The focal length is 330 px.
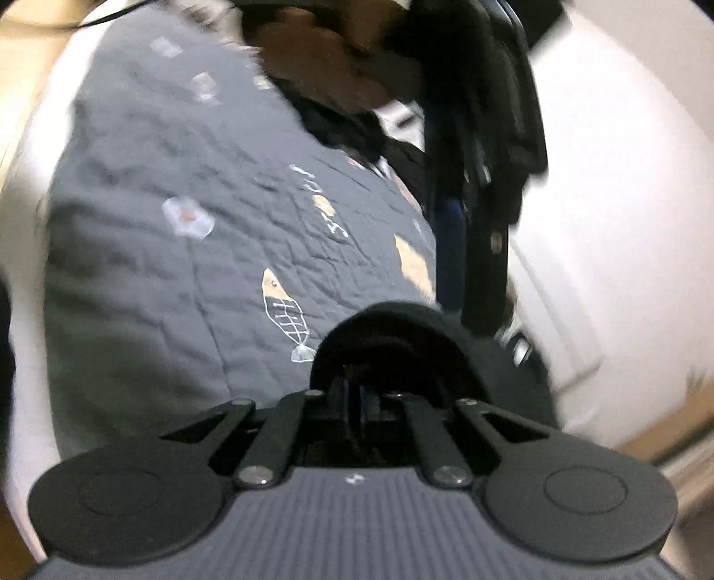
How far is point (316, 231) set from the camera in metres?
0.563

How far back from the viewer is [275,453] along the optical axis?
6.4 cm

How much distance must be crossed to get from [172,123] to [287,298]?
1.085 ft

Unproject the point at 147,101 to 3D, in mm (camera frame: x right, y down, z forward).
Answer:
(-323, -308, 371)

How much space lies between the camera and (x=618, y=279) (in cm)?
143.5

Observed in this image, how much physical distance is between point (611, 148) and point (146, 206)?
2.286 meters

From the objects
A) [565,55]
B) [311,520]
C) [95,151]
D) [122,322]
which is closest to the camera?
[311,520]

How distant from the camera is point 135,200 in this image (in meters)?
0.282

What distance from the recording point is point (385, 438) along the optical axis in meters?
0.097

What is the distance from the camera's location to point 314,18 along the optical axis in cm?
9.8

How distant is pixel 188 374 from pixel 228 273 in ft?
0.442

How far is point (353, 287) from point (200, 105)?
447mm

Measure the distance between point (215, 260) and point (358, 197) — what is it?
0.606m

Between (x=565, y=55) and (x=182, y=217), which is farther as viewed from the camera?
(x=565, y=55)

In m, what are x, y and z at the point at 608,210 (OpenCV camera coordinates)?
(1.469, -0.525, 1.469)

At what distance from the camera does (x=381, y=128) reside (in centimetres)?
111.6

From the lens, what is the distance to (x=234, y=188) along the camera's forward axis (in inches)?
17.38

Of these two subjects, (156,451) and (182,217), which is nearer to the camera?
(156,451)

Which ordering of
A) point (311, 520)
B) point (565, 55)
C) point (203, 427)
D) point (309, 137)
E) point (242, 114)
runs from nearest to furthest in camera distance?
point (311, 520) → point (203, 427) → point (242, 114) → point (309, 137) → point (565, 55)

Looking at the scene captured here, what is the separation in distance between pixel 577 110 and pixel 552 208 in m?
0.751

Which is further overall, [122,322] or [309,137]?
[309,137]

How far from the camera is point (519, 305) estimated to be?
171.0 cm

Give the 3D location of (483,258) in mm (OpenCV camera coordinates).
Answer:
(46, -15, 111)
